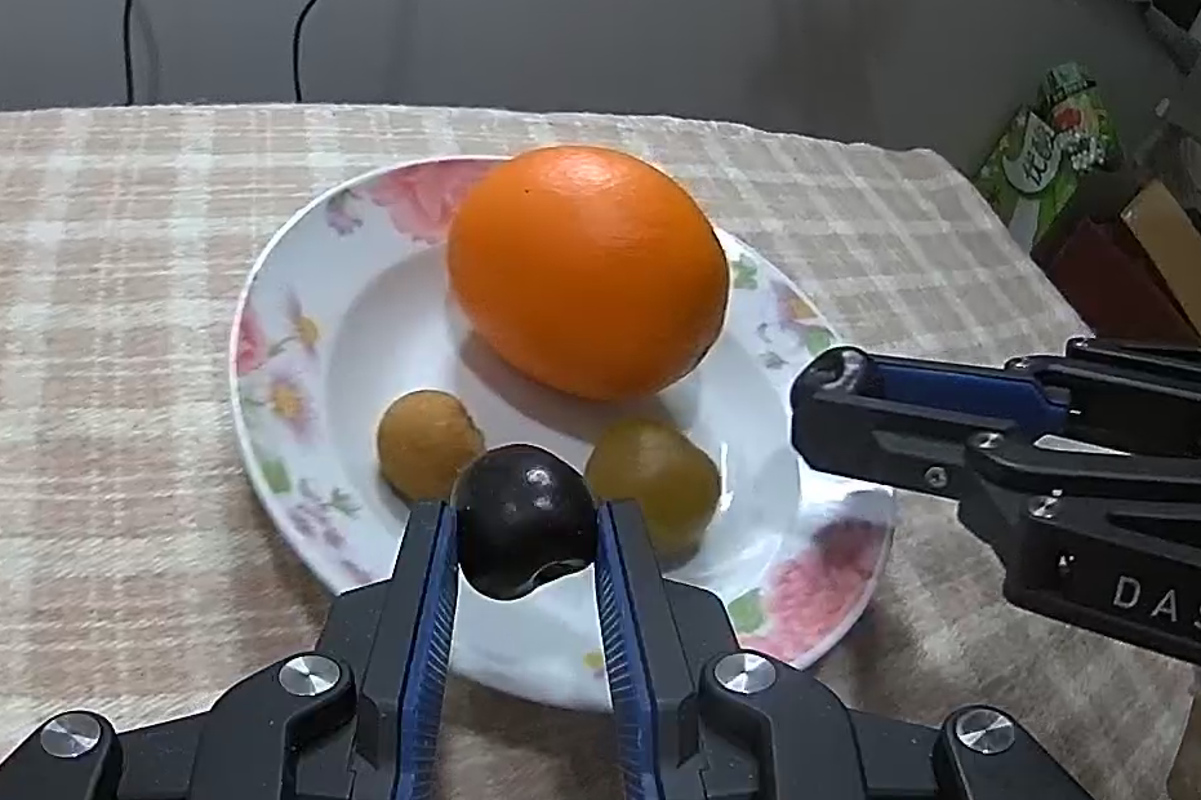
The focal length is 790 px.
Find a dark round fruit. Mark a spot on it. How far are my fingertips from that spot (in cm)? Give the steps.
Where the fingertips would meet: pixel (524, 527), depth ≈ 13.1 cm
Dark round fruit: pixel (524, 520), depth ≈ 11.3 cm
Ahead = object depth - fingertip depth = 11.3 - 13.1 = -1.8 cm
Right of the fingertips ≈ 0.0 cm
Down from the fingertips ≈ -0.6 cm
Distance = √(ahead² + right² + down²) = √((-1.8)² + 0.0² + (-0.6)²) = 1.9 cm
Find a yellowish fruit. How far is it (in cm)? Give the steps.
Position in the image: (653, 478)
Edges: (603, 431), (707, 525)
Size in pixels = √((707 - 603)² + (525 - 431)²) = 140 px
True size ≈ 3.5 cm
Depth = focal length · true size / size in pixels = 790 · 3.5 / 140 = 19.8 cm
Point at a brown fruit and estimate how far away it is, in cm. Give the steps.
Position in the image: (426, 443)
Edges: (390, 487), (457, 400)
Size in pixels = √((457 - 390)² + (487 - 400)²) = 110 px
True size ≈ 2.6 cm
Depth = focal length · true size / size in pixels = 790 · 2.6 / 110 = 18.7 cm
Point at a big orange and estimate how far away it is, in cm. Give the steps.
Position in the image: (587, 269)
Edges: (473, 185), (702, 357)
Size in pixels = √((702 - 473)² + (357 - 185)²) = 286 px
True size ≈ 7.4 cm
Depth = focal length · true size / size in pixels = 790 · 7.4 / 286 = 20.4 cm
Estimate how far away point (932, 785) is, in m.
0.061
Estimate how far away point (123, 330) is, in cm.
20.3
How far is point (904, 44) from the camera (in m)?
0.637
